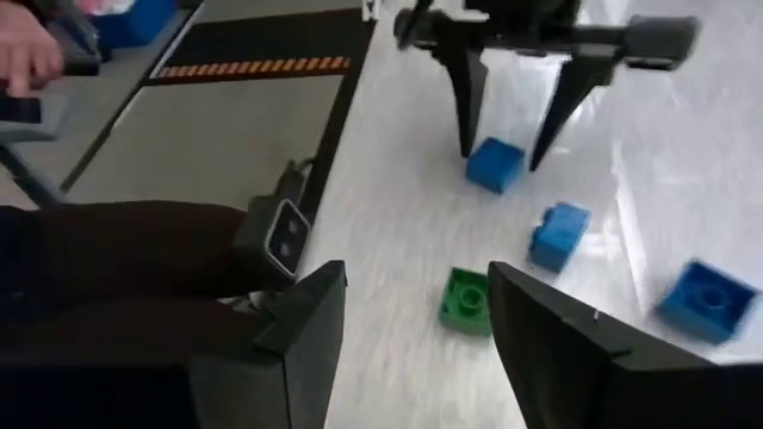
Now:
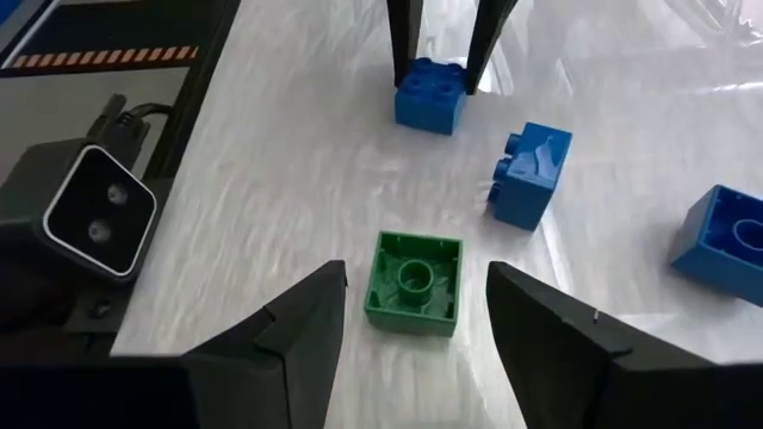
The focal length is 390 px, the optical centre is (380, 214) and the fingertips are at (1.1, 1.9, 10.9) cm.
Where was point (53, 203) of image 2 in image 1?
[269, 234]
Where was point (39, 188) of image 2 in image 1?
[261, 225]
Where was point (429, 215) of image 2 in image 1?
[488, 253]
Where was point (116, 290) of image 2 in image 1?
[286, 283]
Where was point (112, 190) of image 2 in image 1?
[290, 224]
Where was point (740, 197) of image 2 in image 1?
[708, 268]
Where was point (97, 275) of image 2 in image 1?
[283, 276]
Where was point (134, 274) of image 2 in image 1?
[297, 274]
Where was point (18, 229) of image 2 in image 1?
[251, 248]
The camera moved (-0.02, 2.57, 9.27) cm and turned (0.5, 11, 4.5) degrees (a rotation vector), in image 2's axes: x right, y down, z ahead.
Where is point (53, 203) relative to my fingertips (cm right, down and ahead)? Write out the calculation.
Match in image 1: (269, 234)
Lens distortion: small
Without the rotation = (269, 234) rotated by (-0.5, -11, -4.5) degrees = (185, 252)
Parallax in x = 185 − 53 = 132 px
Pixels from centre = 185 − 380 = -195 px
Depth = (focal length × move right − pixels from centre × move ahead) ÷ parallax = (390 × (-0.02) − (-195) × 9.27) ÷ 132 = (-7.8 − (-1807.65)) ÷ 132 = 1799.85 ÷ 132 = 13.6 cm
Right of the camera ≈ -11.6 cm
Down from the camera ≈ -0.4 cm
From the fingertips = (right, down, depth) − fingertips = (-11.6, -0.4, 13.6) − (1.1, 1.9, 10.9) = (-12.7, -2.3, 2.7) cm
Between the fingers? no
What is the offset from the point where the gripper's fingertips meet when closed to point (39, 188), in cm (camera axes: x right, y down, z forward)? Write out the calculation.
Match in image 1: (261, 225)
Lens distortion: small
Without the rotation = (261, 225) rotated by (-0.5, -11, -4.5) degrees = (174, 243)
Parallax in x = 174 − 39 = 135 px
Pixels from centre = 174 − 380 = -206 px
Depth = (focal length × move right − pixels from centre × move ahead) ÷ parallax = (390 × (-0.02) − (-206) × 9.27) ÷ 135 = (-7.8 − (-1909.62)) ÷ 135 = 1901.82 ÷ 135 = 14.1 cm
Right of the camera ≈ -12.5 cm
Down from the camera ≈ -0.9 cm
From the fingertips = (right, down, depth) − fingertips = (-12.5, -0.9, 14.1) − (1.1, 1.9, 10.9) = (-13.6, -2.8, 3.2) cm
Between the fingers? no
